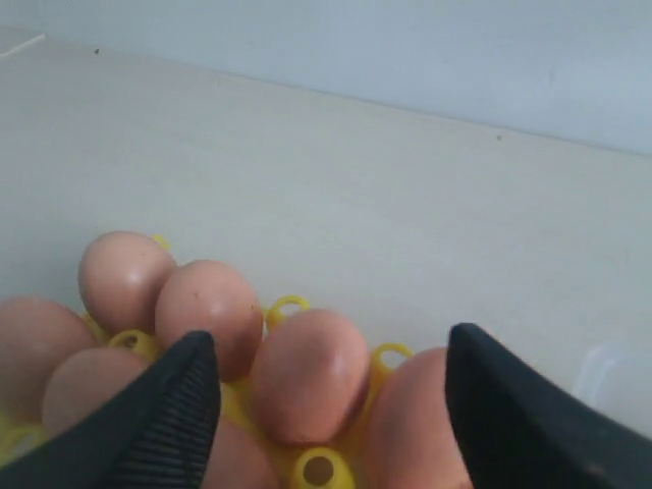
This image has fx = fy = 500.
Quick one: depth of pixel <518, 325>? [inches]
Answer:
9.4 in
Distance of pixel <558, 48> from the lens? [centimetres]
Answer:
29.9 cm
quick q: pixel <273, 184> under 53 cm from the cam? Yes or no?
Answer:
yes
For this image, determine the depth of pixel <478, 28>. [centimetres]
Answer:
31.8 cm
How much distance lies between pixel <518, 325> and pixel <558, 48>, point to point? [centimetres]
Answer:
17.0 cm
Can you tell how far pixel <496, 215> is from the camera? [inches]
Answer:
11.5 in
